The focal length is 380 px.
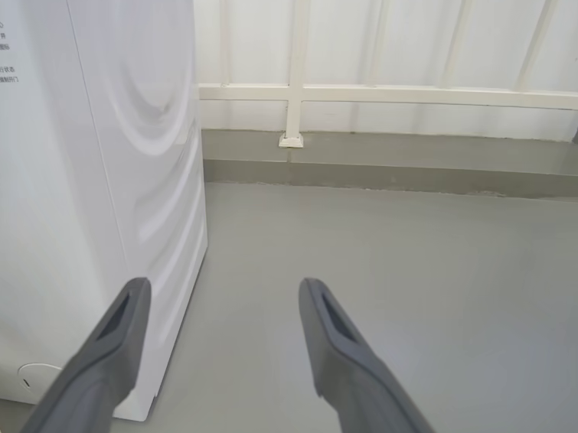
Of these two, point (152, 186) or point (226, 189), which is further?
point (226, 189)

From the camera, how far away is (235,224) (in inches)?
35.48

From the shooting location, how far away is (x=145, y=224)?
0.407m

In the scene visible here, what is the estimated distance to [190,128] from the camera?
56.9 centimetres

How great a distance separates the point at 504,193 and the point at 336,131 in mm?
480

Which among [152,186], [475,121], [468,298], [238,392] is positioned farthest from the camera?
[475,121]

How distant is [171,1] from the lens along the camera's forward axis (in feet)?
1.423

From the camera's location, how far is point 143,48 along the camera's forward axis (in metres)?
0.362

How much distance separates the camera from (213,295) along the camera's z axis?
0.688 meters

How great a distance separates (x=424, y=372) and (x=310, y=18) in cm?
85.5

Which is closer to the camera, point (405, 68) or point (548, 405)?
point (548, 405)

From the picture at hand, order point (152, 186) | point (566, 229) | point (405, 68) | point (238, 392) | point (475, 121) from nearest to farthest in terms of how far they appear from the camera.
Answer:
1. point (152, 186)
2. point (238, 392)
3. point (566, 229)
4. point (405, 68)
5. point (475, 121)

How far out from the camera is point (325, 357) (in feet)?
0.287

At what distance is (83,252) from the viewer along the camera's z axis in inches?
11.40

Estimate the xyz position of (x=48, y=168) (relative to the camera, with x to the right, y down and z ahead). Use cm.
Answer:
(-17.3, -3.5, 24.7)

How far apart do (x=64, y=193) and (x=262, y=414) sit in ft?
1.304

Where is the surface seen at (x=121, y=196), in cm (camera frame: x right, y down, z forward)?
(-15.8, -1.9, 33.7)

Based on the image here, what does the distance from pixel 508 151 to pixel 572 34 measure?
0.307 metres

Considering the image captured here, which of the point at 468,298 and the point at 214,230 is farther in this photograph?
the point at 214,230

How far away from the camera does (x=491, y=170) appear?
1073 millimetres

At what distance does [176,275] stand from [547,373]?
22.10 inches

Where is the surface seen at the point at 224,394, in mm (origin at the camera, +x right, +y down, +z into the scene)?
(-90, 251, 523)

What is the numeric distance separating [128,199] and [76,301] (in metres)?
0.111
